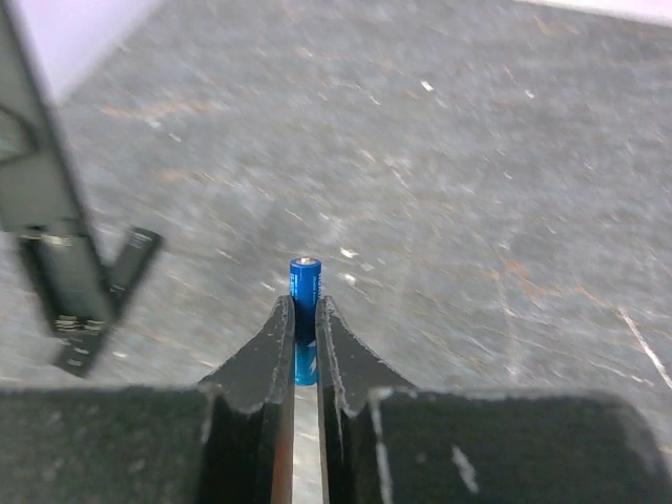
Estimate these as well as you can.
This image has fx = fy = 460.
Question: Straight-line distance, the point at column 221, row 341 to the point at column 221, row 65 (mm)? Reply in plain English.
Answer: roughly 362 mm

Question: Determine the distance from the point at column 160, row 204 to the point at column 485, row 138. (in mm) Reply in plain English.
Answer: Best guess: 336 mm.

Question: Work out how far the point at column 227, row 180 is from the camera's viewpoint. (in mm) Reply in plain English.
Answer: Close to 474 mm.

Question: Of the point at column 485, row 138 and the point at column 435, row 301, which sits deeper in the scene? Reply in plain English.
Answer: I'd go with the point at column 485, row 138.

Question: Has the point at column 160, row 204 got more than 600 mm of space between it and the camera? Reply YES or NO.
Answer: NO

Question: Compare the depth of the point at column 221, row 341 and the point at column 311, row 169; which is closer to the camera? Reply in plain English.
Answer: The nearer one is the point at column 221, row 341.

